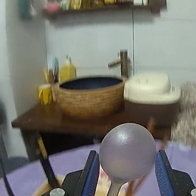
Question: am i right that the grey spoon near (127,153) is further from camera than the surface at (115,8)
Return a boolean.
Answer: False

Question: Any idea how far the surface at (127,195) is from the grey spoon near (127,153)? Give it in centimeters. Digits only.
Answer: 16.6

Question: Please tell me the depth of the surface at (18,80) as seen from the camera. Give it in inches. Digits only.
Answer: 40.9

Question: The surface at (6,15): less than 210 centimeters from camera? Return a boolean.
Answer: True

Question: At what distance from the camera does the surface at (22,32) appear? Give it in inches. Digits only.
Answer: 40.7

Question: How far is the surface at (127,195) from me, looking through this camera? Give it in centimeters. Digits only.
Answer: 24.5

